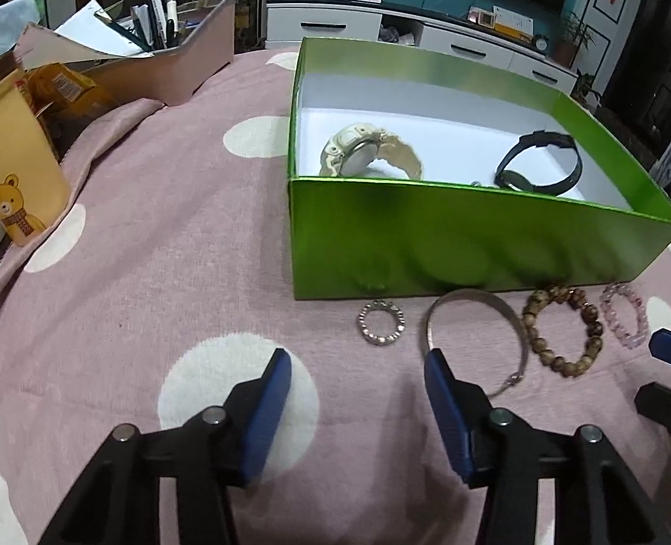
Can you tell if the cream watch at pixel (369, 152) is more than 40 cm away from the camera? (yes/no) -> no
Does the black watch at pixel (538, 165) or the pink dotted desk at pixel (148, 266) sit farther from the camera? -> black watch
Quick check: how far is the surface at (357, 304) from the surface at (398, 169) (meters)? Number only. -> 0.119
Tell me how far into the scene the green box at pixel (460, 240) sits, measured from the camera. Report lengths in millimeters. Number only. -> 124
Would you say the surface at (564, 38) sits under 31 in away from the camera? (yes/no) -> no
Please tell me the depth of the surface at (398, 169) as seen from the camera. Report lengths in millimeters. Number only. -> 222
